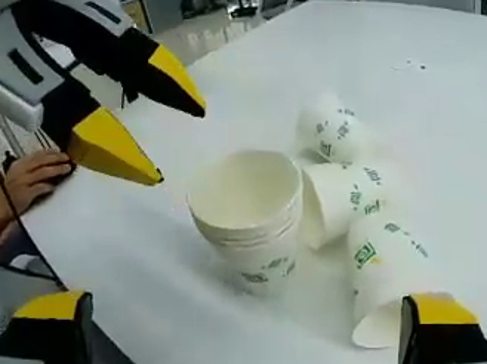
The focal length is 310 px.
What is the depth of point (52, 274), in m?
0.278
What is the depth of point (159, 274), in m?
0.267
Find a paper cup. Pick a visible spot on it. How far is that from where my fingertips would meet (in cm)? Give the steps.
Where the fingertips would meet: at (270, 269), depth ~ 12.8 cm
Paper cup: at (329, 129), depth ~ 31.0 cm
Forward = object depth - fingertip depth = 31.0 - 12.8 = 18.2 cm
Right of the fingertips ~ 7.5 cm
Down from the fingertips ~ -6.9 cm
Distance = sqrt(forward**2 + right**2 + down**2) = sqrt(18.2**2 + 7.5**2 + (-6.9)**2) = 20.9 cm
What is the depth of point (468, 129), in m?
0.338
